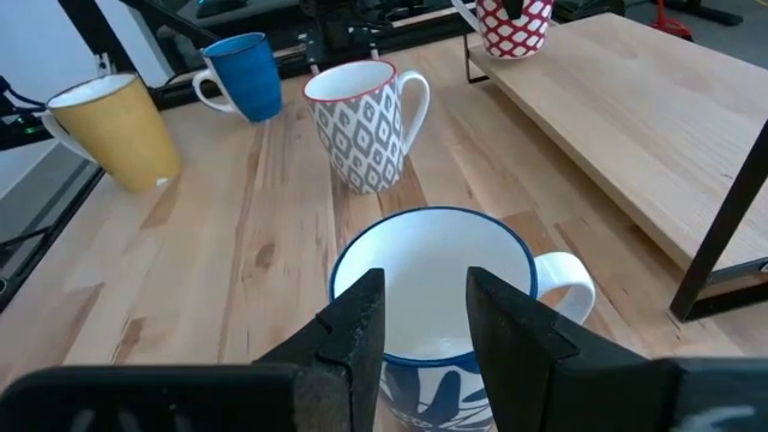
Filling the blank in 'the white handle near 561,270 is to the ___ of the grey-patterned mug near 358,118', which word makes it true, left or right?
1) right
2) left
1

If x-coordinates increased from the right edge toward the left edge, would the patterned mug near 430,241 have a higher x-coordinate than the white handle near 561,270?
1) yes
2) no
1

Moving sideways, through which edge could the red-patterned mug near 510,22 leave the frame after the shorter trip: left or right?
1) right
2) left
1

If y counts upward from the bottom of the image, does min(y of the patterned mug near 430,241, y of the red-patterned mug near 510,22) equal the y of the patterned mug near 430,241?
1) no
2) yes
2

To swap the grey-patterned mug near 358,118 and the red-patterned mug near 510,22, which way should someone at the camera slide the grey-patterned mug near 358,118, left or right?
1) right
2) left
1

If the grey-patterned mug near 358,118 and the patterned mug near 430,241 swapped places, would the grey-patterned mug near 358,118 end up farther from the camera than it is now?
1) yes
2) no
2

